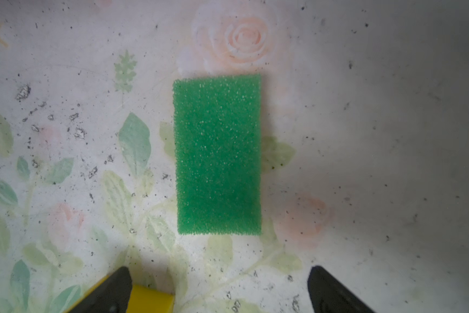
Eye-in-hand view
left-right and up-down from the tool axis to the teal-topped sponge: right: 0 cm; up: 3 cm
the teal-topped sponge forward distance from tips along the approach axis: 7 cm
